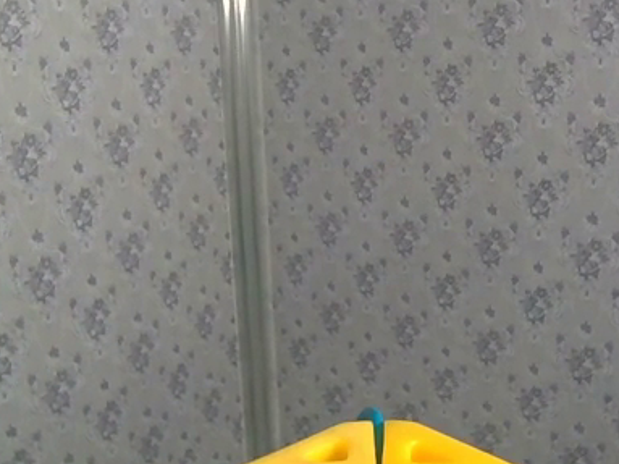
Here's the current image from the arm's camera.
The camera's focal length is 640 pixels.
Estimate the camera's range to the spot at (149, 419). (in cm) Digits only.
84.3
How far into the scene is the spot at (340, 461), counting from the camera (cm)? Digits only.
7.8
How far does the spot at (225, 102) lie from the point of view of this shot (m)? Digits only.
0.893
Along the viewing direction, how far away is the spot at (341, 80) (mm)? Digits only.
818
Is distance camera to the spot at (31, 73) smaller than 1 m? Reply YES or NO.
YES
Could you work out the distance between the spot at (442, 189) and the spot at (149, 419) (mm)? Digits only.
477
